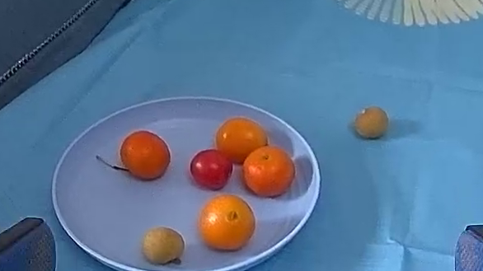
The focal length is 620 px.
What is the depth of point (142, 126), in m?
0.504
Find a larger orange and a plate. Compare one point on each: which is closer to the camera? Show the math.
Larger orange: pixel (223, 219), depth ≈ 39.1 cm
Plate: pixel (105, 207), depth ≈ 43.2 cm
Compare the depths: 39.1 < 43.2
Closer: larger orange
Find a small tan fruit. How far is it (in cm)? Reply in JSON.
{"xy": [370, 122], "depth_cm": 50.9}
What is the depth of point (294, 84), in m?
0.574
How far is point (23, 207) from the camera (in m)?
0.432
